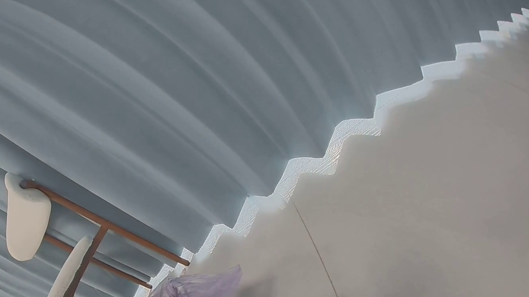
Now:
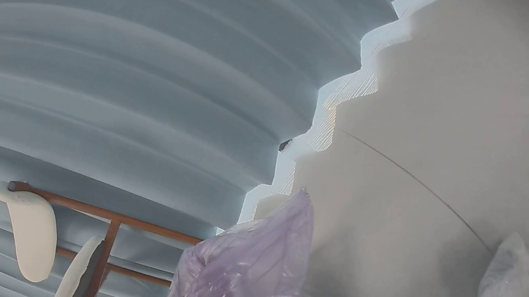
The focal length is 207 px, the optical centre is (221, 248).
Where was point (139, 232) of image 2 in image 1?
[121, 237]
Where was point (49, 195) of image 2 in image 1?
[50, 193]
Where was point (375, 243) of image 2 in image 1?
[283, 293]
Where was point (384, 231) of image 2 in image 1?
[291, 287]
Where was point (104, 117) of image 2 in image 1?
[113, 147]
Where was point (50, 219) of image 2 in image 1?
[47, 212]
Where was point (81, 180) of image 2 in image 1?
[81, 186]
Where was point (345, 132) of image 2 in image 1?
[293, 204]
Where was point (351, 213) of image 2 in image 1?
[276, 268]
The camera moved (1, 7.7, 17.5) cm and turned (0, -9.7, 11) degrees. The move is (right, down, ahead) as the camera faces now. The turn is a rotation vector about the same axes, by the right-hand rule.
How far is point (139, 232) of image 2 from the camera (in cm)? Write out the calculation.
Same point in image 1: (121, 237)
Lens distortion: too large to triangulate
Estimated depth ~ 66.4 cm
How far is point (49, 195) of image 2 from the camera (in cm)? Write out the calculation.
Same point in image 1: (50, 193)
Lens distortion: too large to triangulate
Estimated depth ~ 50.6 cm
